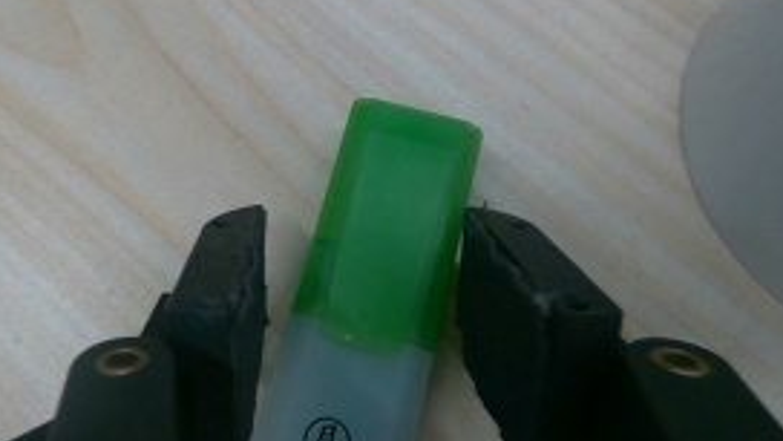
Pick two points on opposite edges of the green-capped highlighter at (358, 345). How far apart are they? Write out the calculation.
Real size ≈ 2.2 cm
Edge pixels: (292, 327), (430, 366)
Size in pixels = √((430 − 292)² + (366 − 327)²) = 143 px
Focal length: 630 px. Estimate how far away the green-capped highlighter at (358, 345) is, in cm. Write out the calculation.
Distance = focal length × real size / size in pixels = 630 × 2.2 / 143 = 9.7 cm
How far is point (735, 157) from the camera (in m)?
0.104
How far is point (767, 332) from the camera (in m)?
0.108
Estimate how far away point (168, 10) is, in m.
0.130
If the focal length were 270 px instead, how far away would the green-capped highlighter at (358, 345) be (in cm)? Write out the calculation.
Distance = focal length × real size / size in pixels = 270 × 2.2 / 143 = 4.2 cm
